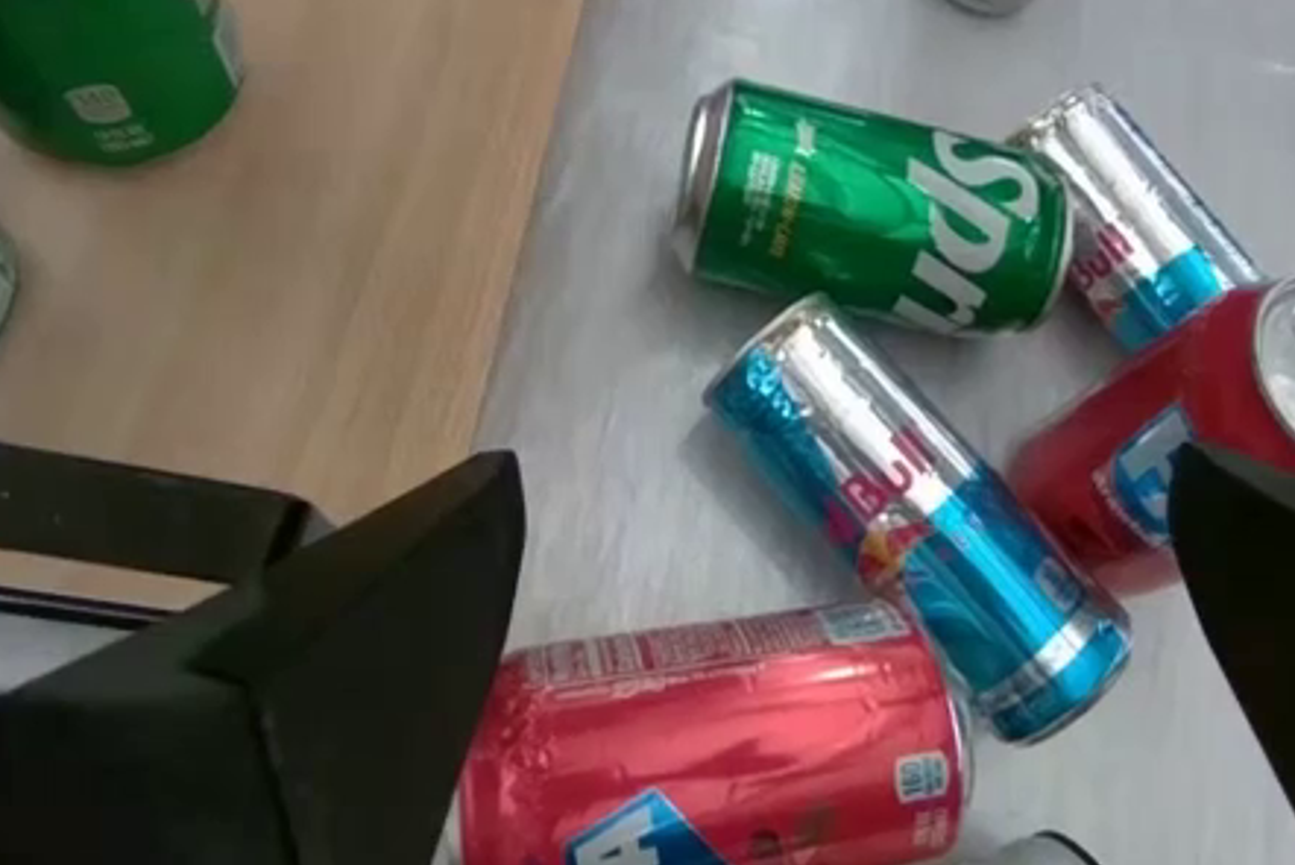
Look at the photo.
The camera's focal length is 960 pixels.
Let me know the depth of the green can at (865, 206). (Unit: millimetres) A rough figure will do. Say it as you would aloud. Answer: two hundred eighty-four millimetres
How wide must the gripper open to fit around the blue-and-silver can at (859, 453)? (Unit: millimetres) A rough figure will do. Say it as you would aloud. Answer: forty-six millimetres
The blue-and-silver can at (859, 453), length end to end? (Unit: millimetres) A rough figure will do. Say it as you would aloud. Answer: one hundred thirty-four millimetres
